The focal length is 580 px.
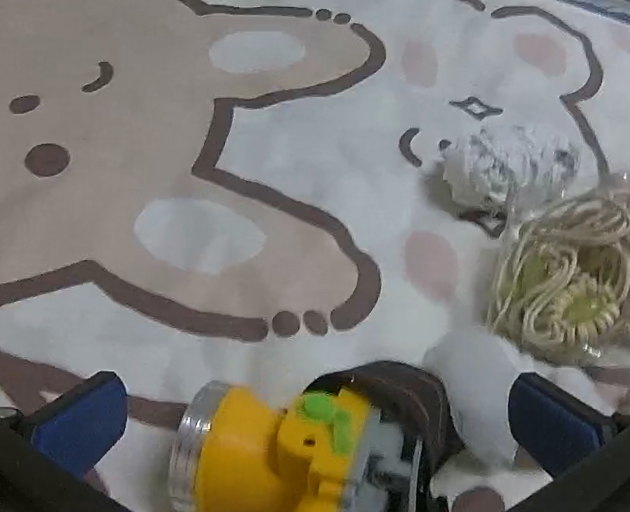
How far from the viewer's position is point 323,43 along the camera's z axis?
0.39 meters

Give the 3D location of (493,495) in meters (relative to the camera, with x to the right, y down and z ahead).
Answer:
(0.070, 0.095, 0.208)

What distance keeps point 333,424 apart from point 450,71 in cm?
30.2

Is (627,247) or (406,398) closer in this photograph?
(406,398)

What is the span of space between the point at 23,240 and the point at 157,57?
0.17m

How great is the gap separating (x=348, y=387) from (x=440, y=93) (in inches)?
10.15

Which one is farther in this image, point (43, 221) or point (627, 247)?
point (43, 221)

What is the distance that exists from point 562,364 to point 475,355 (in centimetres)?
4.4

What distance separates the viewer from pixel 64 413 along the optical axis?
0.11m

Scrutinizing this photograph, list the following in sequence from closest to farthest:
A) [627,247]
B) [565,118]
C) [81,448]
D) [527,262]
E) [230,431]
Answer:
1. [81,448]
2. [230,431]
3. [627,247]
4. [527,262]
5. [565,118]

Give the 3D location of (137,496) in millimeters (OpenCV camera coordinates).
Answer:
(-64, 87, 190)

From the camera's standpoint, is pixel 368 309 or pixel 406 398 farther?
pixel 368 309

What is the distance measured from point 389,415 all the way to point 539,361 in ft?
0.26

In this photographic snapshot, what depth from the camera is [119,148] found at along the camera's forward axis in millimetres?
301

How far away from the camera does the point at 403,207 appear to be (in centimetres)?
30.9

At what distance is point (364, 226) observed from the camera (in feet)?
0.96

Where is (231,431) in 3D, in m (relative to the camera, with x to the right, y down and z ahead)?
(-0.026, 0.055, 0.173)

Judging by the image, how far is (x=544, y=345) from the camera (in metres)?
0.22

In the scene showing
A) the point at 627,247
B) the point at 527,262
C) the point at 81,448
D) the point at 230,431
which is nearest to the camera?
the point at 81,448

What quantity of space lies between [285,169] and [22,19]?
22.6 cm

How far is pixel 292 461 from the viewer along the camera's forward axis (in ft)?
0.54

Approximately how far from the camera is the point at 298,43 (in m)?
0.39

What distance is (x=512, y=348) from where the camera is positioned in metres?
0.22
